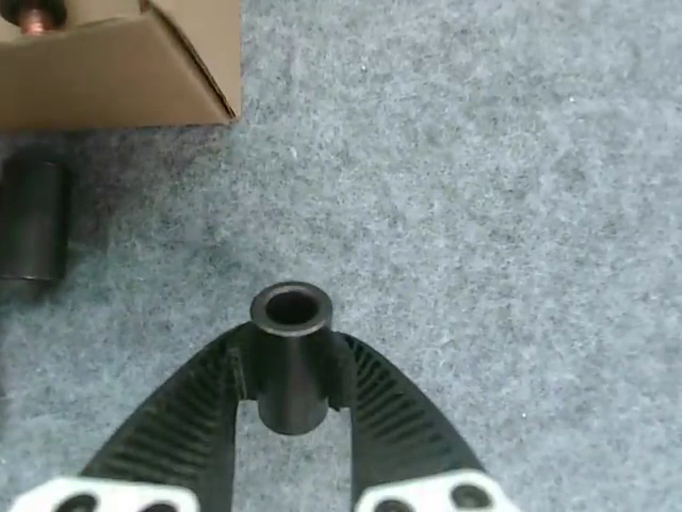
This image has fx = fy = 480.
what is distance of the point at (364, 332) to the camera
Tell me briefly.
The point at (364, 332) lies at roughly 6.0 in from the camera.
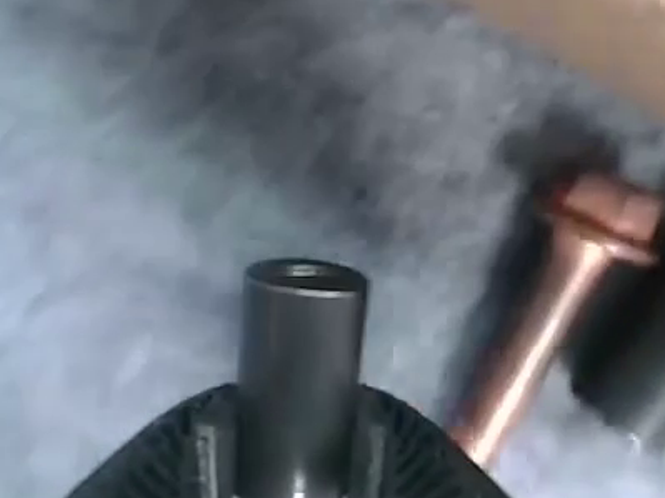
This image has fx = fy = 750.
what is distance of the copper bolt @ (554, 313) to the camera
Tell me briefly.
The copper bolt @ (554, 313) lies at roughly 4.9 in from the camera.
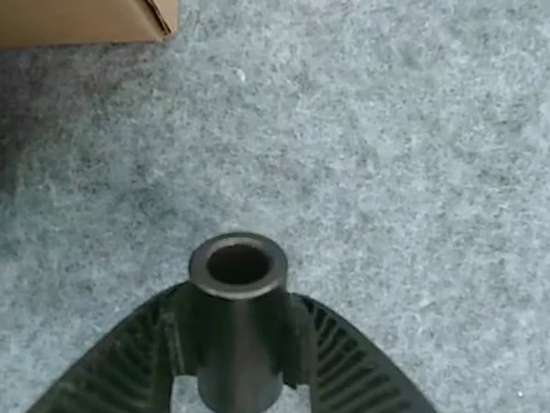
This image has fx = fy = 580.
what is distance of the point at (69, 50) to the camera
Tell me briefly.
The point at (69, 50) lies at roughly 6.3 in from the camera.
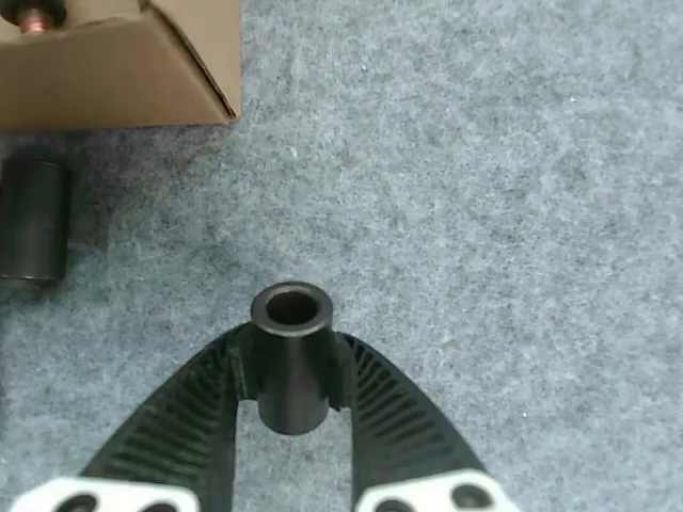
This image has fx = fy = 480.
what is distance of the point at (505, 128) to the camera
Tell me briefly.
The point at (505, 128) lies at roughly 6.1 in from the camera.
